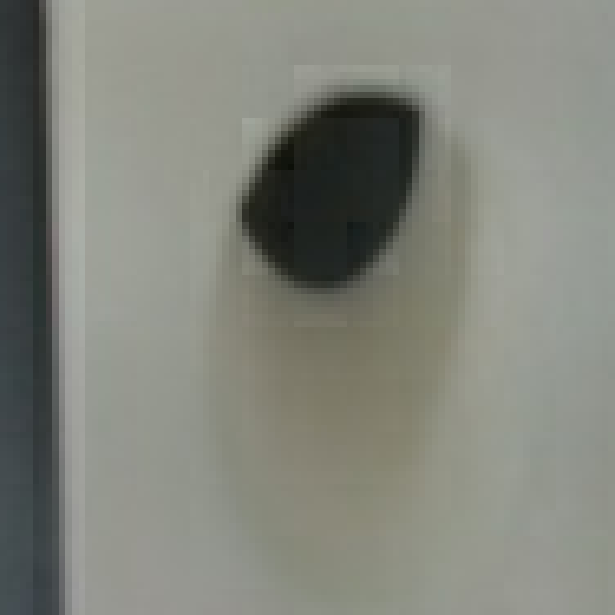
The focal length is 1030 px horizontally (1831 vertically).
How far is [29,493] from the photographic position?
5.78 inches

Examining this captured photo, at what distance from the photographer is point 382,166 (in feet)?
0.46

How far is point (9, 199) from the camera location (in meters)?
0.14

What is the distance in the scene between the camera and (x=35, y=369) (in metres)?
0.14

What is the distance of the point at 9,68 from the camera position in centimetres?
13.6
